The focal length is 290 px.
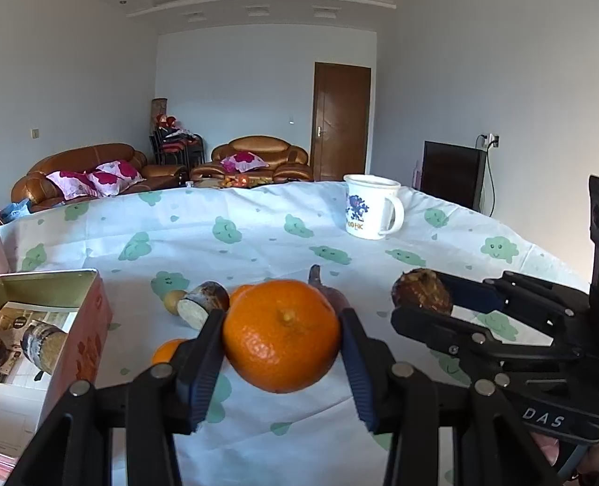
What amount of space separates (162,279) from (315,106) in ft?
14.242

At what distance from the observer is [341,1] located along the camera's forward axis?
2.707 metres

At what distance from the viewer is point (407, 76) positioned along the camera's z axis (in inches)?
106.10

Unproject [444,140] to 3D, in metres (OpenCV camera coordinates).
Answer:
(1.236, -0.862, 2.086)

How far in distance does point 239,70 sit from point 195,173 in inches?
74.56

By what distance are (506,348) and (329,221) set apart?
1.442 feet

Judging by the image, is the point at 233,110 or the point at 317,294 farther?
the point at 233,110

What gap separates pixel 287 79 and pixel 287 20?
3.357 feet

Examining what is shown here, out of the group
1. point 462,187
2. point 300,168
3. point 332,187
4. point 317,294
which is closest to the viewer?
point 317,294

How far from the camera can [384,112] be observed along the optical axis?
364.8 cm

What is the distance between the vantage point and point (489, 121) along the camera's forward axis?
141.1 cm

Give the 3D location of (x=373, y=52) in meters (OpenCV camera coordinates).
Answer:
(1.216, -3.019, 3.721)

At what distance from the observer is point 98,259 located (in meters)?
0.327

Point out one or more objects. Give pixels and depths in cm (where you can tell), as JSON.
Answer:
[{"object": "purple root", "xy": [328, 288]}, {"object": "open tin box", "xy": [56, 279], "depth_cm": 20.3}, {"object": "jar", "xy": [42, 340]}]

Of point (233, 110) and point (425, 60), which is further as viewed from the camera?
point (233, 110)

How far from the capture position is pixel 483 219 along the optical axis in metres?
0.444

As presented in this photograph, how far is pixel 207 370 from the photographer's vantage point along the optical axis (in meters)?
0.081

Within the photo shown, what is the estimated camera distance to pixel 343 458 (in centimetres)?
13.0
